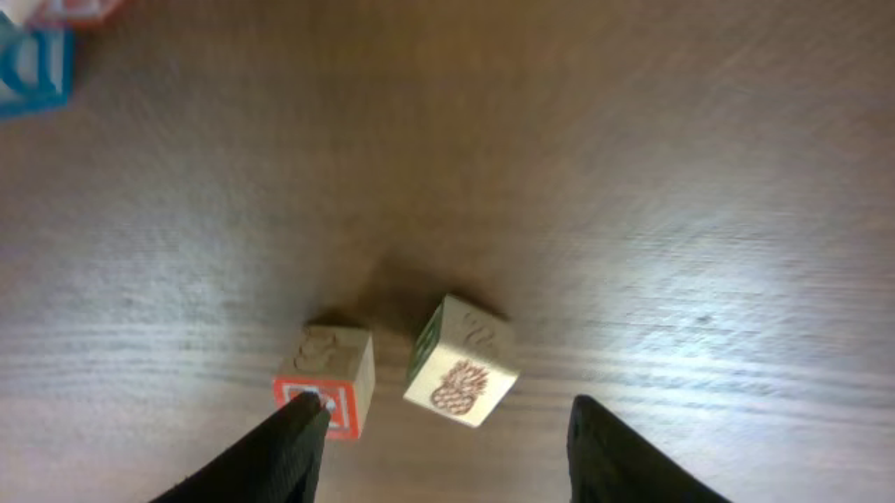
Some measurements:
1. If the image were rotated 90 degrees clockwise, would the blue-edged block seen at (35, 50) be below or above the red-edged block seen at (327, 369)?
above
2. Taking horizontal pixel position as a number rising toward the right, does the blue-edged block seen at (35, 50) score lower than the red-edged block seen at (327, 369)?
yes
